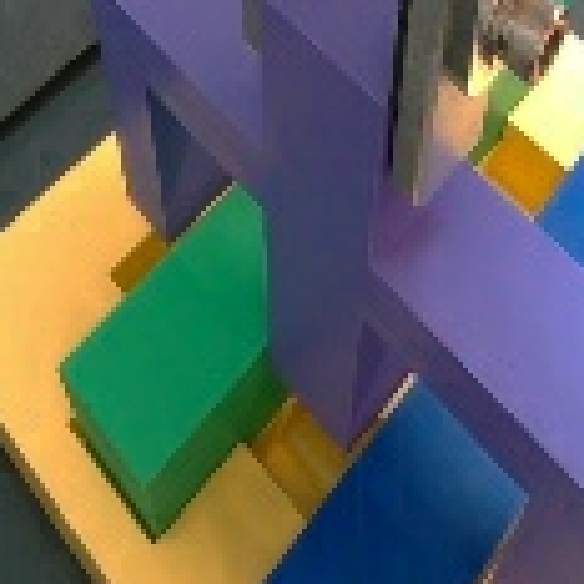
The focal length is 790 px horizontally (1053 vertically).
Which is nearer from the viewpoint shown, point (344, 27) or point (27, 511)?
point (344, 27)

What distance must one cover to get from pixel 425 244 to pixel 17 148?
245 millimetres

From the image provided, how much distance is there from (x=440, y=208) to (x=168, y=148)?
87mm

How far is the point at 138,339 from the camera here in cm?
21.6

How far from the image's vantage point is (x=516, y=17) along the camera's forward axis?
0.357 feet

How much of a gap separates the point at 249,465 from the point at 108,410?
4.5 cm

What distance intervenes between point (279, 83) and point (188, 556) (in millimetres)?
112

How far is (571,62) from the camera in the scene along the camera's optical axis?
298mm

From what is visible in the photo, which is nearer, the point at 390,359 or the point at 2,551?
the point at 390,359

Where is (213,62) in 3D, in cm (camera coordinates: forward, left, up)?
(18.0, 1.8, 4.0)

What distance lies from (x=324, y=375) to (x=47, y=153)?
200 millimetres

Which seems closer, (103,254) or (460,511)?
(460,511)

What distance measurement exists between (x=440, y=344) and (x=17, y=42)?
26.1 centimetres

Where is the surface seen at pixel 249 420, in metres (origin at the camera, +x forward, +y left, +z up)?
(0.234, 0.012, -0.028)

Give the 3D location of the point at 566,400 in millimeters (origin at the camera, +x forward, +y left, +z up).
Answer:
(144, -50, -15)

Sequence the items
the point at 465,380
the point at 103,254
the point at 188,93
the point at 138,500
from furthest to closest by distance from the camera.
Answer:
the point at 103,254, the point at 138,500, the point at 188,93, the point at 465,380

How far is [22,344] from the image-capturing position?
9.67 inches

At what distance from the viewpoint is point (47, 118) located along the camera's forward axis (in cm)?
35.6

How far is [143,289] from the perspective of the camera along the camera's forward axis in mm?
223

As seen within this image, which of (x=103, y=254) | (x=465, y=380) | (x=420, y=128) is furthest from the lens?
(x=103, y=254)

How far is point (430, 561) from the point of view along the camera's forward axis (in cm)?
18.9

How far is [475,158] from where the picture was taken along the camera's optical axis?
0.297 m

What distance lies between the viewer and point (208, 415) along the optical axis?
0.684ft
